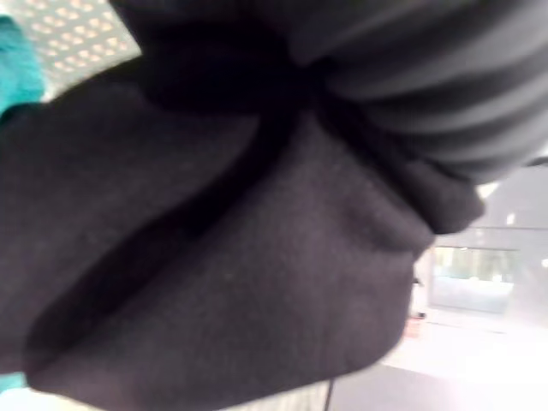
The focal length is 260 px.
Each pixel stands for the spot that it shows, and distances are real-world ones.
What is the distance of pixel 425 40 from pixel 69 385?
11.9 centimetres

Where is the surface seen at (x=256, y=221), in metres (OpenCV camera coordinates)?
(-0.007, 0.002, 0.073)

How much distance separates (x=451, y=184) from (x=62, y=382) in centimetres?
12.6

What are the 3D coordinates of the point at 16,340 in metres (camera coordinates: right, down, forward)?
(-0.069, 0.033, 0.067)

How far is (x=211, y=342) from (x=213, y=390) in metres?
0.01

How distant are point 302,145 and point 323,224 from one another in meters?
0.02

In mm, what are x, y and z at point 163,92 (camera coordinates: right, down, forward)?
(-33, -34, 73)

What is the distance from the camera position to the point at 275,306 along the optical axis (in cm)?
8.0

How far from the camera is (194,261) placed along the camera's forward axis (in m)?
0.07

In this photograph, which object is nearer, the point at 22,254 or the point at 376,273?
the point at 22,254

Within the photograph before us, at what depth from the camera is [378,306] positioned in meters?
0.09

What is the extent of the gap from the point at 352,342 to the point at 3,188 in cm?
12.2

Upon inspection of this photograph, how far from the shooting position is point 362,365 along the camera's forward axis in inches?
3.05

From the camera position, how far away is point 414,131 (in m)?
0.07

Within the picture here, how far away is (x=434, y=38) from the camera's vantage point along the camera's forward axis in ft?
0.15

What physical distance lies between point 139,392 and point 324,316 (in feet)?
0.20

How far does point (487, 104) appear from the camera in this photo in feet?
0.16

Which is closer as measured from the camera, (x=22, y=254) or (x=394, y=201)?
(x=22, y=254)

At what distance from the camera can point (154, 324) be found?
0.213 ft

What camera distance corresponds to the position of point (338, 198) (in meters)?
0.08
